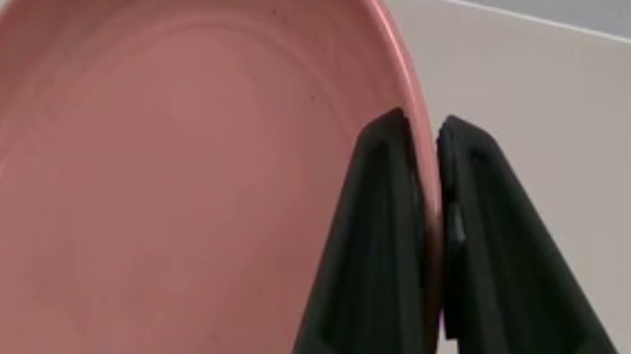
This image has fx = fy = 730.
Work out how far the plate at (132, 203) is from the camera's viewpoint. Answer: 17.6 centimeters
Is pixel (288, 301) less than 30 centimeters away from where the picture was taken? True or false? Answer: true
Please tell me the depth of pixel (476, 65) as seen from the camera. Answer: 65.2 centimeters
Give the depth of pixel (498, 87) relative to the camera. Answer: 62.3 centimeters
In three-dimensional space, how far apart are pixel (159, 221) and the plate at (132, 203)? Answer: 1.0 centimeters
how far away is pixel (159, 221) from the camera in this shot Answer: 17.1 centimeters
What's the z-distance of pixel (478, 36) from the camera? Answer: 69.4 centimeters
